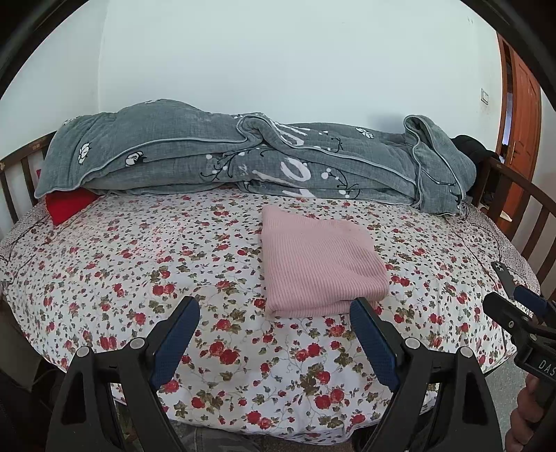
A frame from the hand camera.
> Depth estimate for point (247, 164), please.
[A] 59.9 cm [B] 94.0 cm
A
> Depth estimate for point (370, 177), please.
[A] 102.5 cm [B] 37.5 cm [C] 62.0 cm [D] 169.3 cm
C
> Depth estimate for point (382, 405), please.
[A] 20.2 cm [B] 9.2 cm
A
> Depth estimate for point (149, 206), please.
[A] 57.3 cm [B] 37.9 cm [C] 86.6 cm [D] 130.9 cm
A
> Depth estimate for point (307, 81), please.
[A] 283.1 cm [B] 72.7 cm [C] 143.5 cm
B
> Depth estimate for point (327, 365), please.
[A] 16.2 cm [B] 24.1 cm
B
